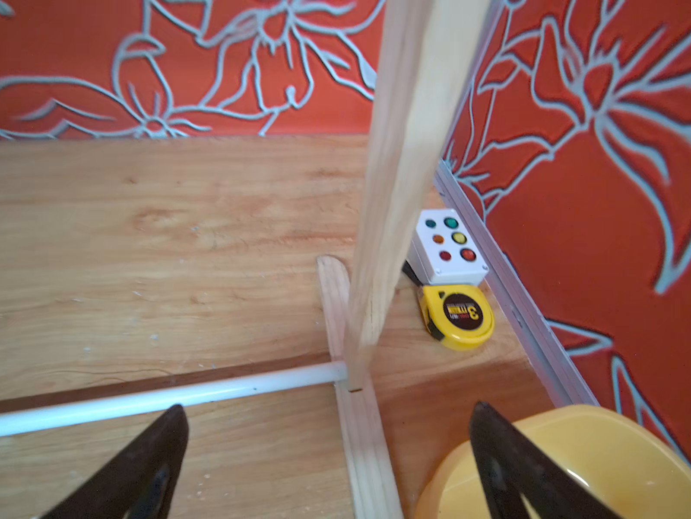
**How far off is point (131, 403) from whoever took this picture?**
Roughly 0.202 meters.

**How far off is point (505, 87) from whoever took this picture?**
Roughly 0.379 meters.

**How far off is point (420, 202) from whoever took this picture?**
Roughly 0.088 meters.

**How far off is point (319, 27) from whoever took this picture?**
Roughly 0.389 meters.

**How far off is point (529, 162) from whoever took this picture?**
Roughly 0.361 meters.

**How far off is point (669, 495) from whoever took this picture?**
Roughly 0.182 meters.

